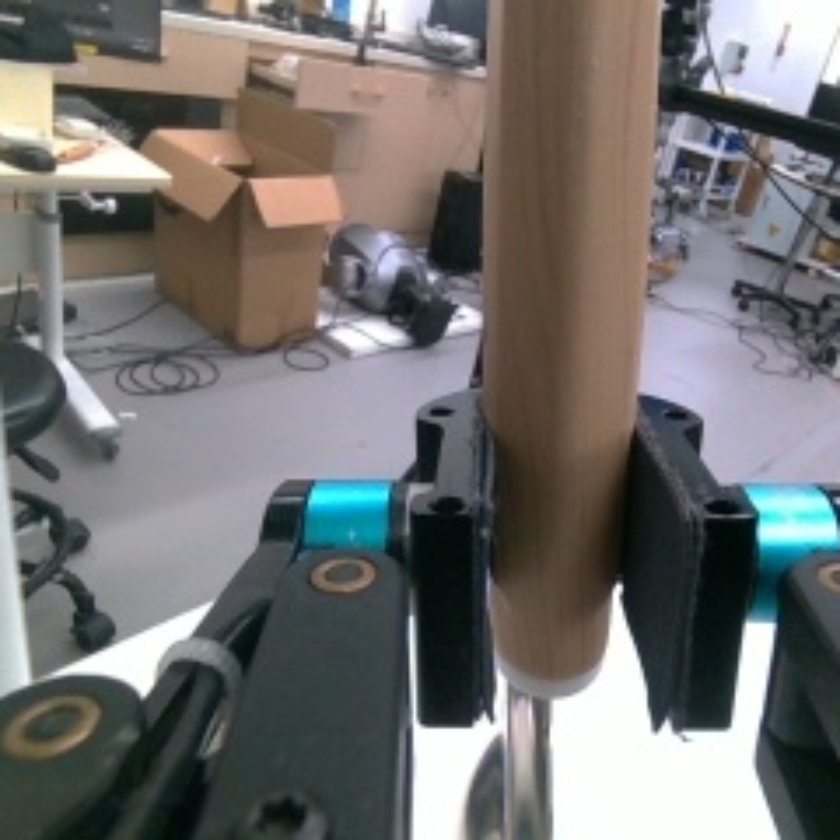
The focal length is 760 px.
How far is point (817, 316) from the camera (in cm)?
357.5
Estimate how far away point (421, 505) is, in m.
0.08
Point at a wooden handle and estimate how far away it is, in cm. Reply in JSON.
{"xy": [575, 47], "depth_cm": 7.8}
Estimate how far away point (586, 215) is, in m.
0.08
